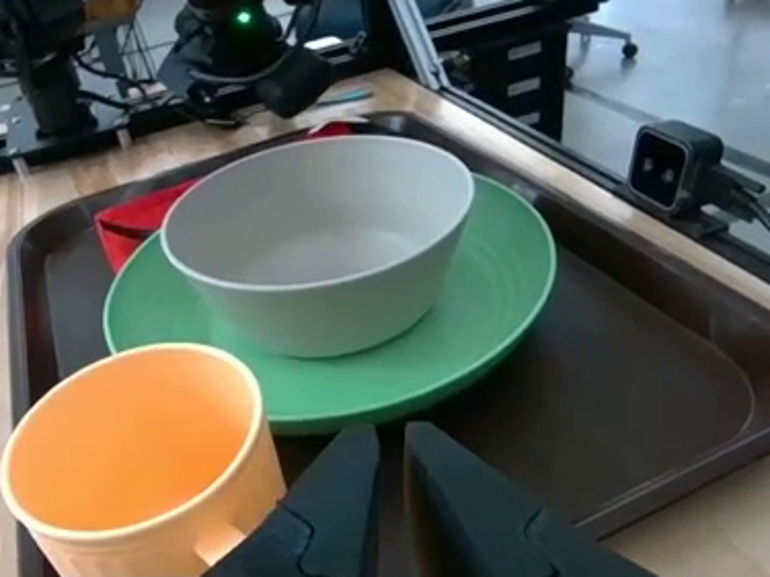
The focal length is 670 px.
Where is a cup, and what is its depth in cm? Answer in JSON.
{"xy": [146, 460], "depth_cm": 26.5}
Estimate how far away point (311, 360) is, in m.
0.363
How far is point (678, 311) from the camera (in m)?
0.351
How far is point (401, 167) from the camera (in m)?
0.408
